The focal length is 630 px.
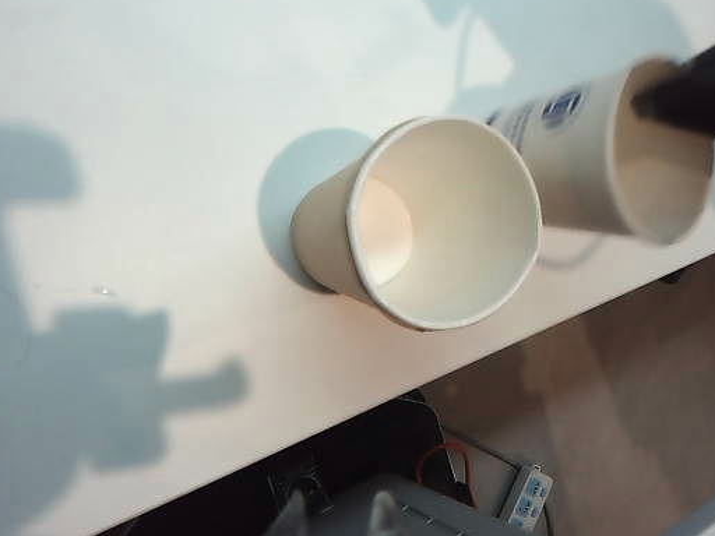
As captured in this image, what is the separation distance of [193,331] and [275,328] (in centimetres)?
3.6

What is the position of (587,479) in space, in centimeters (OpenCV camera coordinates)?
(54.5, 50.2, 147.2)

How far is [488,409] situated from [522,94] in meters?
1.10

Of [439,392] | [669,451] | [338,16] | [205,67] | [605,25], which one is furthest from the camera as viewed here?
[669,451]

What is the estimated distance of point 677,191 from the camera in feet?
0.78

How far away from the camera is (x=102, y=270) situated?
0.870 ft

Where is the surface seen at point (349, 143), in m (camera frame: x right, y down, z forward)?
(-0.004, -0.060, 0.306)

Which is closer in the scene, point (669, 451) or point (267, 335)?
point (267, 335)

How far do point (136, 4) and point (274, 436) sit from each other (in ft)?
0.64

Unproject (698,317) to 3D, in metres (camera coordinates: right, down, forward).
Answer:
(0.894, 0.130, 1.611)

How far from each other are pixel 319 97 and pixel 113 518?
0.20m

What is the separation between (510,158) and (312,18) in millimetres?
129

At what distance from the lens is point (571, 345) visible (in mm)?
1441

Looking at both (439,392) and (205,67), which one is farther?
(439,392)

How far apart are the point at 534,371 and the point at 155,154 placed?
1258mm

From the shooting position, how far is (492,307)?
0.22 meters

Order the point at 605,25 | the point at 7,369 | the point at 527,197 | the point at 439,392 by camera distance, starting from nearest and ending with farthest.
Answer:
1. the point at 527,197
2. the point at 7,369
3. the point at 605,25
4. the point at 439,392

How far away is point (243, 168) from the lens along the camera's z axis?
0.940 ft

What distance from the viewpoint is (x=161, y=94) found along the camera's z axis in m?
0.27

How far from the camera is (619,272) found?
0.38 m

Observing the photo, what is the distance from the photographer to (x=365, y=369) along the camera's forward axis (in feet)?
1.02

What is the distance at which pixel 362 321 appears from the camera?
31.0 centimetres
